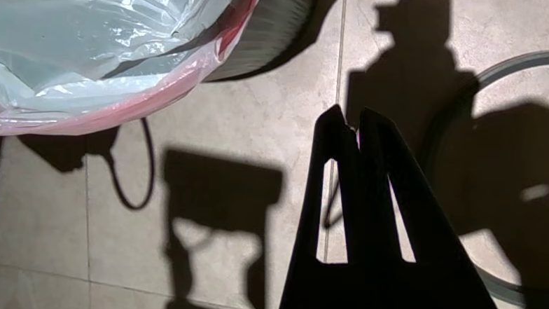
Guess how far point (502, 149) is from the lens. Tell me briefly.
I'd estimate 0.43 m.
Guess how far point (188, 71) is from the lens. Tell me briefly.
I'd estimate 0.23 m.
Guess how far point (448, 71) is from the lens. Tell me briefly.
I'd estimate 0.43 m.
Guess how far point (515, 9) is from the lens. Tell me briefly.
I'd estimate 0.40 m.
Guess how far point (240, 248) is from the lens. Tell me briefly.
I'd estimate 0.54 m.
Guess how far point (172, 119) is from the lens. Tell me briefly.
I'd estimate 0.54 m.
